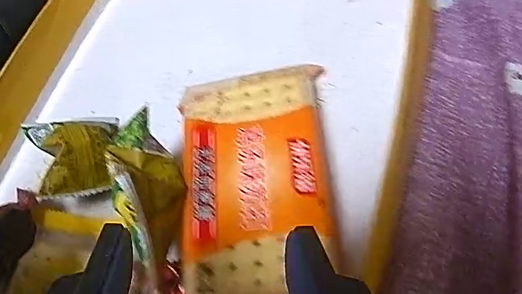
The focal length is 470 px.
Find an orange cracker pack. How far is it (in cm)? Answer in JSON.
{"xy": [252, 154], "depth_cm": 18.7}
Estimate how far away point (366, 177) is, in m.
0.186
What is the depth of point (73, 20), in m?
0.318
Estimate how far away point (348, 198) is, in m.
0.184
